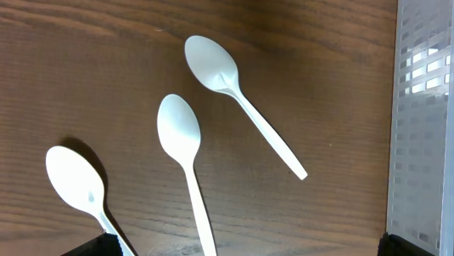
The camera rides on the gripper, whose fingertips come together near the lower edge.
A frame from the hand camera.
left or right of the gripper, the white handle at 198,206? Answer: Left
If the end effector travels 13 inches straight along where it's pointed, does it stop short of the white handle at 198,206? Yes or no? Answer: No
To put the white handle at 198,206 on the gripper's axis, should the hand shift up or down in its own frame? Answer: Down
